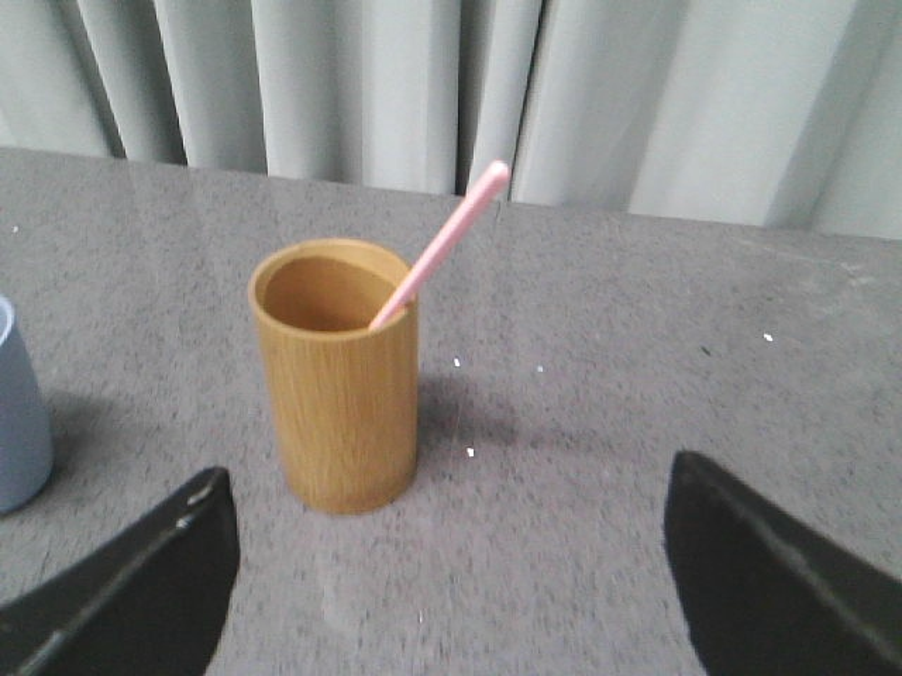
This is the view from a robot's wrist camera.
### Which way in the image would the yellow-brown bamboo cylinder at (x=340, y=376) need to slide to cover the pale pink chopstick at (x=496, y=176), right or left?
Right

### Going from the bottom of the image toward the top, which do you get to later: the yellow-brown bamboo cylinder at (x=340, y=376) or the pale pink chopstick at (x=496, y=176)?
The pale pink chopstick

